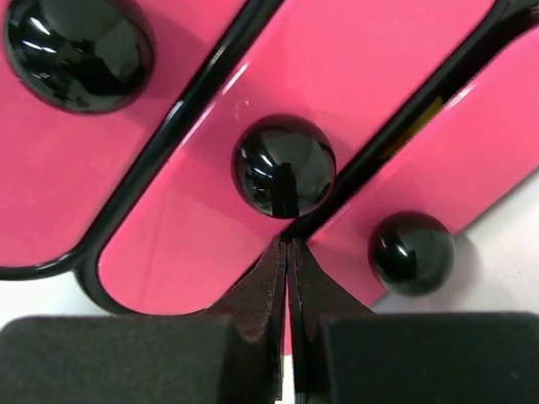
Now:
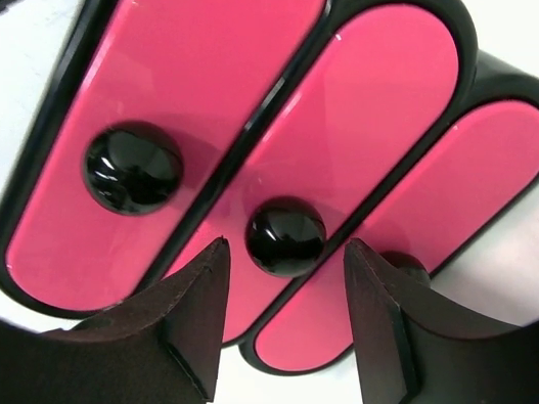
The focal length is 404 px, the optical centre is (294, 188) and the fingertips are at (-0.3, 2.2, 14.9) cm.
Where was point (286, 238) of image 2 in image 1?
[287, 168]
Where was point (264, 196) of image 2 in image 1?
[256, 116]
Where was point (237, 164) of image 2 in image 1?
[226, 65]
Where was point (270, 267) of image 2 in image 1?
[264, 203]
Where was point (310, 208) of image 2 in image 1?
[317, 131]
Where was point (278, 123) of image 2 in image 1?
[284, 9]
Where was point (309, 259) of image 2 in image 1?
[314, 196]
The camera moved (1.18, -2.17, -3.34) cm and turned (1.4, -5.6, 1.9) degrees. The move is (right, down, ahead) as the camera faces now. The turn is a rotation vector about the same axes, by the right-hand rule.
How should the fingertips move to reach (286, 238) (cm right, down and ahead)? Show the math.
In image 1: (287, 168)
Lens distortion: small
With the camera's turn undone = (287, 168) rotated by (-1.4, 5.6, -1.9) degrees = (326, 177)
Parallax in y = 177 − 238 = -61 px
Pixels from centre = 177 − 188 = -11 px
Depth = (focal length × move down − pixels from centre × move ahead) / parallax = (404 × (-2.17) − (-11) × (-3.34)) / (-61) = (-876.68 − 36.74) / (-61) = -913.42 / (-61) = 15.0 cm
Right of the camera = (x − centre x) × depth / focal length = (286 − 294) × 15.0 / 404 = -0.3 cm
Down from the camera = (y − centre y) × depth / focal length = (238 − 188) × 15.0 / 404 = 1.9 cm
From the fingertips = (right, down, depth) − fingertips = (-0.3, 1.9, 15.0) − (-0.3, 2.2, 14.9) = (0.0, -0.3, 0.1) cm
Between the fingers? yes
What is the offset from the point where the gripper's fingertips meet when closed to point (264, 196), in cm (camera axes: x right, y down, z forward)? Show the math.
In image 1: (256, 116)
Lens distortion: small
With the camera's turn undone = (256, 116) rotated by (-1.4, 5.6, -1.9) degrees = (293, 127)
Parallax in y = 127 − 196 = -69 px
Pixels from centre = 127 − 188 = -61 px
Depth = (focal length × move down − pixels from centre × move ahead) / parallax = (404 × (-2.17) − (-61) × (-3.34)) / (-69) = (-876.68 − 203.74) / (-69) = -1080.42 / (-69) = 15.7 cm
Right of the camera = (x − centre x) × depth / focal length = (264 − 294) × 15.7 / 404 = -1.2 cm
Down from the camera = (y − centre y) × depth / focal length = (196 − 188) × 15.7 / 404 = 0.3 cm
From the fingertips = (right, down, depth) − fingertips = (-1.2, 0.3, 15.7) − (-0.3, 2.2, 14.9) = (-0.9, -1.9, 0.8) cm
Between the fingers? no
